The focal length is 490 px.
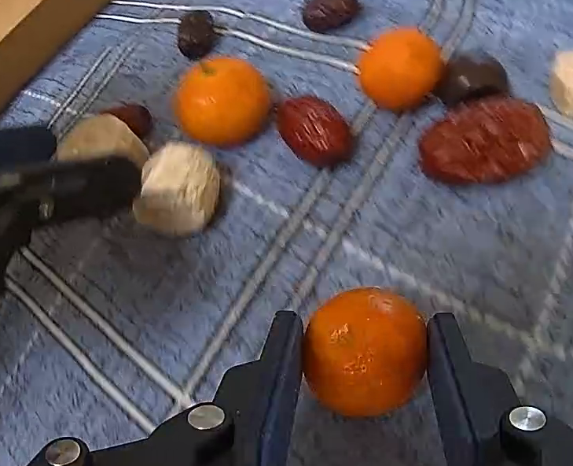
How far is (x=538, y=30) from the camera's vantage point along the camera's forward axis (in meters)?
0.176

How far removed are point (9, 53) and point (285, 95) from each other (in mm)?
173

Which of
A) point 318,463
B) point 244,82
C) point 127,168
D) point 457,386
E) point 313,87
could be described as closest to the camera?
point 457,386

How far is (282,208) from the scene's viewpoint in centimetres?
16.7

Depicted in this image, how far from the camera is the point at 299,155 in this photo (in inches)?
6.65

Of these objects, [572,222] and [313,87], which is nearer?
[572,222]

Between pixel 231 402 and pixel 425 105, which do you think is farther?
pixel 425 105

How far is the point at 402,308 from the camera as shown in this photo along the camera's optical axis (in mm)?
111

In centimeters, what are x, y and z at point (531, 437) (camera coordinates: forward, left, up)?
(6.5, -3.8, -3.4)

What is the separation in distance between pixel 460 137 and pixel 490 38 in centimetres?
7.5

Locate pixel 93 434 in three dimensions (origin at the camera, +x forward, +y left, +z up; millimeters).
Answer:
(143, 66, -67)

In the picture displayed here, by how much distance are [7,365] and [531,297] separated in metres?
0.191

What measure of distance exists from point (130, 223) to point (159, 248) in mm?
20

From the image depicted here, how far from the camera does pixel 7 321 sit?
0.570ft

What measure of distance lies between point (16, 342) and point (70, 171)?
85 mm

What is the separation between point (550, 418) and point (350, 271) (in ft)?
0.285

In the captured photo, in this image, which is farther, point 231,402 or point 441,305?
point 441,305

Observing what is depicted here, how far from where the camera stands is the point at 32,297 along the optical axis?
0.176m

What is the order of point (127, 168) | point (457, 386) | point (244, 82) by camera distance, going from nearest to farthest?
1. point (457, 386)
2. point (127, 168)
3. point (244, 82)

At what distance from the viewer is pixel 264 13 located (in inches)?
8.97

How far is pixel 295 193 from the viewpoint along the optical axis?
0.555 ft

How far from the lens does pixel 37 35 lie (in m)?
0.243

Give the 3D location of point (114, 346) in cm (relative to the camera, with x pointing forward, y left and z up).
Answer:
(15.7, 6.0, -3.9)
